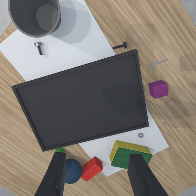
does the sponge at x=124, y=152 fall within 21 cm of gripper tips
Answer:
no
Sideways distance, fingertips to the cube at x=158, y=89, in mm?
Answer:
Approximately 159 mm right.
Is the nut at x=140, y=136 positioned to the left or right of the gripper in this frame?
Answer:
Going by the photo, right.
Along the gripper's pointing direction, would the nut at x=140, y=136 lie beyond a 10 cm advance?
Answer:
yes
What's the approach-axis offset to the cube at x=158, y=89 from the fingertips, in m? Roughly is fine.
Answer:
0.24 m in the pointing direction.
